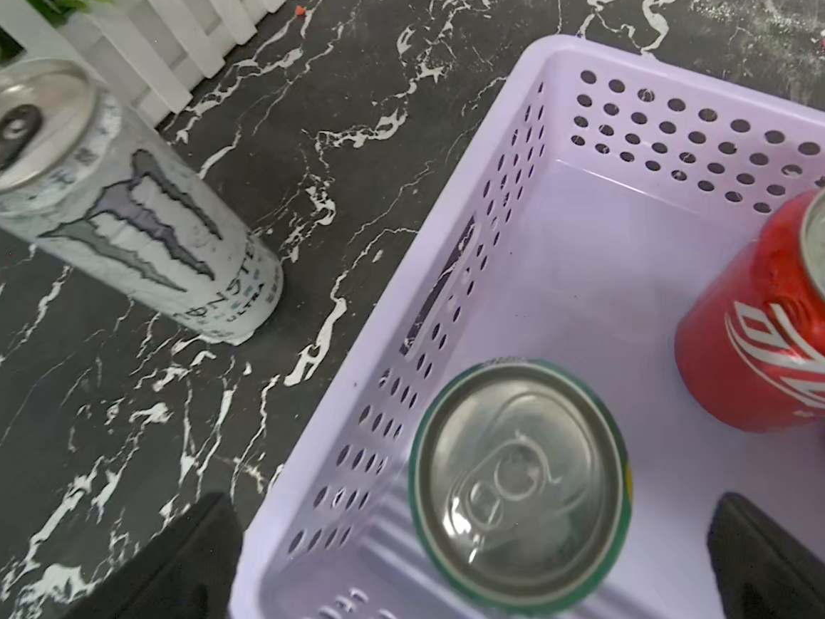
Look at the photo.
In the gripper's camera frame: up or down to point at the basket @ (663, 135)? up
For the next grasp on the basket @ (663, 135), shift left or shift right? right
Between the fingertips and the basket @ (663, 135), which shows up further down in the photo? the fingertips
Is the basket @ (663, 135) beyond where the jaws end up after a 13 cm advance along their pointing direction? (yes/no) yes
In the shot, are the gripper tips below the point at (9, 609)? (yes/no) no
